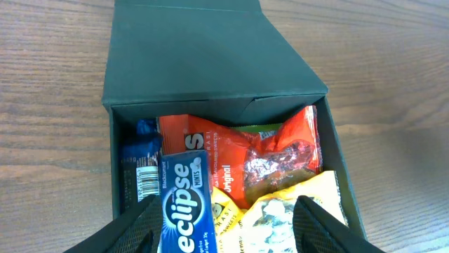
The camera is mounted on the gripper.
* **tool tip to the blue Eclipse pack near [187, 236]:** 7.2cm
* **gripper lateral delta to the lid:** left 2.8cm
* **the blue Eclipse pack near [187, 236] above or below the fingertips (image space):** below
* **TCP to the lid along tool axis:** 17.2cm
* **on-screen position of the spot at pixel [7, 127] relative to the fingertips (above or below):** above
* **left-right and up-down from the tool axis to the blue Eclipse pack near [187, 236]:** left 2.5cm, then down 5.9cm
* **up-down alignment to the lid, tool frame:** up 4.1cm
